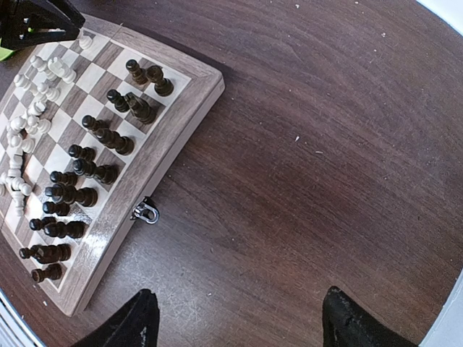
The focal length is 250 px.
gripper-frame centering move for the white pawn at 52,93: 0.20 m to the left, 0.08 m up
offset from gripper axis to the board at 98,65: 0.15 m to the left, 0.10 m up
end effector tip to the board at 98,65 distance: 0.26 m
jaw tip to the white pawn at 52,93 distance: 0.27 m
